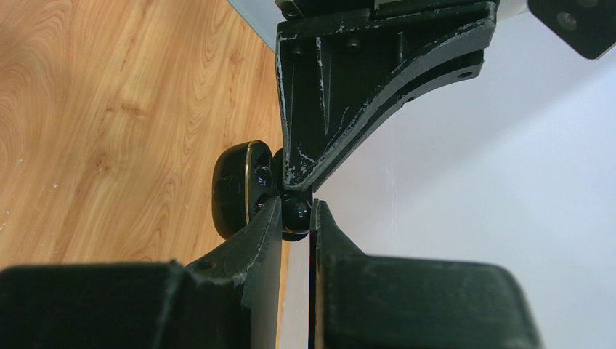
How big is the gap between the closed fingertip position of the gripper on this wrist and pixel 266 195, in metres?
0.020

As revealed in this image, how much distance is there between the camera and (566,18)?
135mm

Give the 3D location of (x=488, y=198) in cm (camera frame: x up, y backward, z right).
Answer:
(-4.6, -54.3, 32.2)

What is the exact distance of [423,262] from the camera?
0.034 m

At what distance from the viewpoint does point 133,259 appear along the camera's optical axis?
0.409 meters

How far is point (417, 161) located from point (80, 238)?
1.879ft

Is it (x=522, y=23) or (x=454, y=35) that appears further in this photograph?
(x=522, y=23)

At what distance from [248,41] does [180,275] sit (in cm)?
70.8

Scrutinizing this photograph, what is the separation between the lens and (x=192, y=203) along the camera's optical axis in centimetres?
50.0

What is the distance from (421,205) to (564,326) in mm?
264

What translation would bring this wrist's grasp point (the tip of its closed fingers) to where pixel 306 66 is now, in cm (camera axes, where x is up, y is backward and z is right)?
(7.4, -1.4, 0.7)

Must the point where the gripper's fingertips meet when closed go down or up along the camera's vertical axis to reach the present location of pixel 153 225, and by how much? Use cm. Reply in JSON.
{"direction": "down", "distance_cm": 5.6}

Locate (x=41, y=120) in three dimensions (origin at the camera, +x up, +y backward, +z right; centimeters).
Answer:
(5.8, -34.3, -29.3)

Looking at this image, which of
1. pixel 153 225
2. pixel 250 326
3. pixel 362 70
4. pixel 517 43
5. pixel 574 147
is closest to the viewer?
pixel 250 326

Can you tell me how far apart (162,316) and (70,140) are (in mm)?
423

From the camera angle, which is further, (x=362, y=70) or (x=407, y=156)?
(x=407, y=156)

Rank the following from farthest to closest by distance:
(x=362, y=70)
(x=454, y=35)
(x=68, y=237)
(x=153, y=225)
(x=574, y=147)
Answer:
(x=574, y=147) > (x=153, y=225) > (x=68, y=237) > (x=362, y=70) > (x=454, y=35)

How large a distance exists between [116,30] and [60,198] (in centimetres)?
23.9

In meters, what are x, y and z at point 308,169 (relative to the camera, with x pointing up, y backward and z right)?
(0.002, -0.165, 0.002)

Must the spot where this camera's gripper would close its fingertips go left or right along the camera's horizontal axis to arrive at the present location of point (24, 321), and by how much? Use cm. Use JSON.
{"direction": "left", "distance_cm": 2.2}

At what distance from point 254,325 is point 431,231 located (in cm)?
55.9

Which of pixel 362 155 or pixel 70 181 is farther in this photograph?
pixel 362 155

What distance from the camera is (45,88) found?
0.349 m

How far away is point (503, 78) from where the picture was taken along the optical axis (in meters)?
0.611

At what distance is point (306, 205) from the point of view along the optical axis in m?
0.158

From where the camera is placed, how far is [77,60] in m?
0.380

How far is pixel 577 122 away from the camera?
521mm
